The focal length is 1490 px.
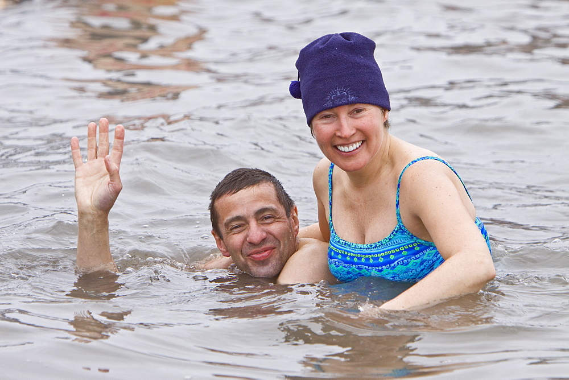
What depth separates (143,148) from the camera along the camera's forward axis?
19266mm

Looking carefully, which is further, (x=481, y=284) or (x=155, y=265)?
(x=155, y=265)

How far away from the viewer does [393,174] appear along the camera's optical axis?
887 cm

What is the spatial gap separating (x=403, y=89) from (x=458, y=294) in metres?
17.9

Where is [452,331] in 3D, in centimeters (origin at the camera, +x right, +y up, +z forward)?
(88, -74, 775)

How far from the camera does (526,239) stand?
13.2m

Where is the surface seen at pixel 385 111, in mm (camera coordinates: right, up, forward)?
(606, 473, 8922)

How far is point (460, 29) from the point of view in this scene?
1359 inches

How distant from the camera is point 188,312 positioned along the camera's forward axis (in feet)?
29.6

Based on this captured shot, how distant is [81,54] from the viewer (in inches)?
1302

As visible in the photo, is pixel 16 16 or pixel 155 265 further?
pixel 16 16

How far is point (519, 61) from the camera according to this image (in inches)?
1109

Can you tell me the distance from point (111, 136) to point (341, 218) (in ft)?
37.4

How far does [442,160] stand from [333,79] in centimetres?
78

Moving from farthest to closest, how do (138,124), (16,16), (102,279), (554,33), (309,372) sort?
(16,16)
(554,33)
(138,124)
(102,279)
(309,372)

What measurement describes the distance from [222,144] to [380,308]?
11.8 m

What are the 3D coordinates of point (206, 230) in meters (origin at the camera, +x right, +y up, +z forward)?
(-0.75, -0.39, 14.41)

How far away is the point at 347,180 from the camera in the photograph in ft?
32.0

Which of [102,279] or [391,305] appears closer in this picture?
[391,305]

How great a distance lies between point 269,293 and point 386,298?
1.07 m

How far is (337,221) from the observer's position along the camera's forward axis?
32.2 ft

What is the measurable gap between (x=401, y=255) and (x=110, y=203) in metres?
2.38

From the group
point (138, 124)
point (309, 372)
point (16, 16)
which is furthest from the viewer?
point (16, 16)
